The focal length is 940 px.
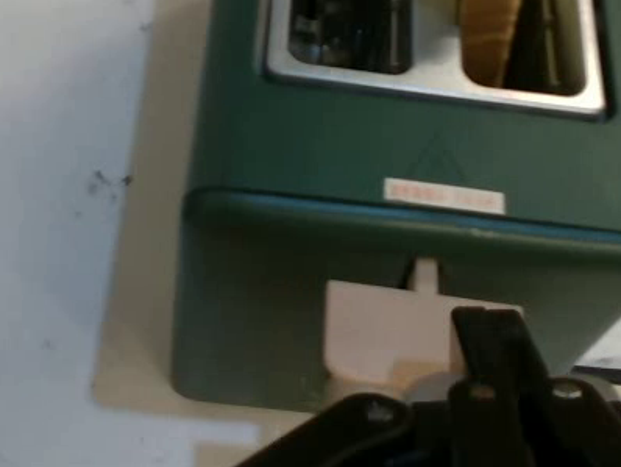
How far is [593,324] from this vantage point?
0.269m

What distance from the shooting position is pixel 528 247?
0.235 meters

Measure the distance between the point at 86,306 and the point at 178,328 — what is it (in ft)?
0.295

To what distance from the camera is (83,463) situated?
34.7 centimetres

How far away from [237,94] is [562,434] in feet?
0.473

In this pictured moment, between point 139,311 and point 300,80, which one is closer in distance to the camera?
point 300,80

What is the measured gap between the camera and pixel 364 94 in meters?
0.246

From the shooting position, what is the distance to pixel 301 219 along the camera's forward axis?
231 mm

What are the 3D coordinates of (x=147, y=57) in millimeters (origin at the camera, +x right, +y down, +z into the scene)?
(-76, -82, 438)

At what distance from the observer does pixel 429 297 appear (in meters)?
0.235

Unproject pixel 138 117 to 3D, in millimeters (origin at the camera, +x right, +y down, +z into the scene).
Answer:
(-77, -52, 421)

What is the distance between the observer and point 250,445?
0.358 meters

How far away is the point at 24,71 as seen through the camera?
1.398 feet

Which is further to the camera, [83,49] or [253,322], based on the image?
[83,49]

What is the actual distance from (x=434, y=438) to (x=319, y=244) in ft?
0.342

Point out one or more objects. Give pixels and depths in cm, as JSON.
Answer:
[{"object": "lever", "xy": [389, 333], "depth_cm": 23.0}]
